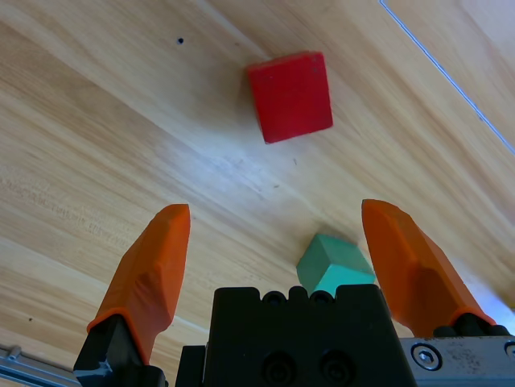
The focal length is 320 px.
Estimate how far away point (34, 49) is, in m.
0.18
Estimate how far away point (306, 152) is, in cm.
22.7
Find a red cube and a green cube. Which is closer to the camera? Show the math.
Red cube: pixel (290, 88), depth ≈ 16.6 cm
Green cube: pixel (333, 262), depth ≈ 22.6 cm
Compare the depths: 16.6 < 22.6
Answer: red cube
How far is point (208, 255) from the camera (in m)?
0.26
